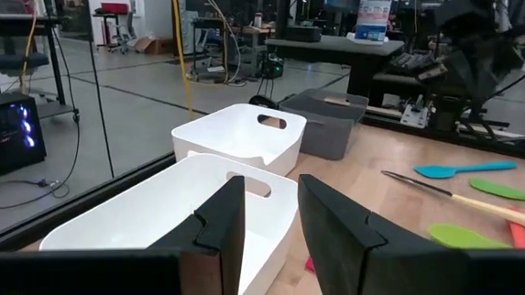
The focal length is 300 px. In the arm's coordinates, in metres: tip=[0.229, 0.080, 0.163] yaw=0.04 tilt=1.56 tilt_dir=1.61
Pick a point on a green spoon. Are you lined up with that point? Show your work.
Green spoon: at (452, 235)
Where the gripper would land if it went straight down: below the picture
Gap right in the picture ≈ 0.243 m
Gap up in the picture ≈ 0.180 m
Picture right, in the arm's axes = (cos(yaw), sin(yaw)) = (cos(0.04), sin(0.04)) = (0.999, 0.040)
Picture up, in the arm's axes = (-sin(yaw), cos(yaw)) = (-0.040, 0.999)
Move = gap right × picture right + gap up × picture up = 0.243 × (0.999, 0.040) + 0.180 × (-0.040, 0.999) = (0.236, 0.190) m
Goal = tip + move = (0.229, 0.080) + (0.236, 0.190) = (0.465, 0.270) m
Length of the move = √(0.236² + 0.190²) = 0.303 m
Lined up (within 0.02 m)? 0.303 ≥ 0.02, so no
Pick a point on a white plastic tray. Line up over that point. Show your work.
White plastic tray: at (227, 134)
Where the gripper would land if it went straight down: below the picture
Gap right in the picture ≈ -0.027 m
Gap up in the picture ≈ 0.394 m
Picture right, in the arm's axes = (cos(yaw), sin(yaw)) = (cos(0.04), sin(0.04)) = (0.999, 0.040)
Picture up, in the arm's axes = (-sin(yaw), cos(yaw)) = (-0.040, 0.999)
Move = gap right × picture right + gap up × picture up = -0.027 × (0.999, 0.040) + 0.394 × (-0.040, 0.999) = (-0.043, 0.393) m
Goal = tip + move = (0.229, 0.080) + (-0.043, 0.393) = (0.186, 0.473) m
Length of the move = √((-0.043)² + 0.393²) = 0.395 m
Lined up to begin with (within 0.02 m)? 0.395 ≥ 0.02, so no
